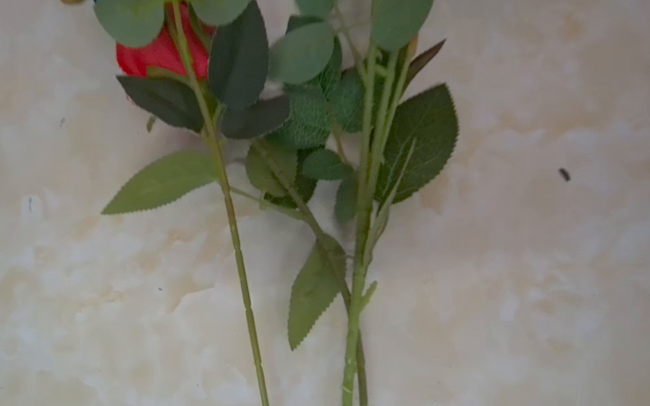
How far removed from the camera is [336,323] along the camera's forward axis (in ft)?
0.627

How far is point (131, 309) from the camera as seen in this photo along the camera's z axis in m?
0.179

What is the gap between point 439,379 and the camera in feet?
0.627

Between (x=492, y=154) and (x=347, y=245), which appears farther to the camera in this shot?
(x=492, y=154)

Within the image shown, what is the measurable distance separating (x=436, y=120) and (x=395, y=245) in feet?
0.194

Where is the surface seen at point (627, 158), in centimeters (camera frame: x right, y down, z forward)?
(14.7, -1.8, 22.8)

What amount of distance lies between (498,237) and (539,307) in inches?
1.45

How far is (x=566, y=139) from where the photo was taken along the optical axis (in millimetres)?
227

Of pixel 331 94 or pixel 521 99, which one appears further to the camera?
pixel 521 99

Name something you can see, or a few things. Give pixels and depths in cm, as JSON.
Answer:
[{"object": "red bloom", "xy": [159, 54], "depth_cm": 16.9}]

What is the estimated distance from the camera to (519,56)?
235mm

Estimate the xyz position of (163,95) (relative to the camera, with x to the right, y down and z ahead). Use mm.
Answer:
(-75, -46, 168)

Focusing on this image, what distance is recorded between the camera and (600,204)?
22.1cm

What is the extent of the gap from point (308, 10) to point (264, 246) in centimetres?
12.3

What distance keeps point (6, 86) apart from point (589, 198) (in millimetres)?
324

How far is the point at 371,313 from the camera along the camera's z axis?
7.64 inches

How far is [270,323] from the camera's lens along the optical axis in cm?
18.7

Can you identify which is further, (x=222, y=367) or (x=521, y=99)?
(x=521, y=99)
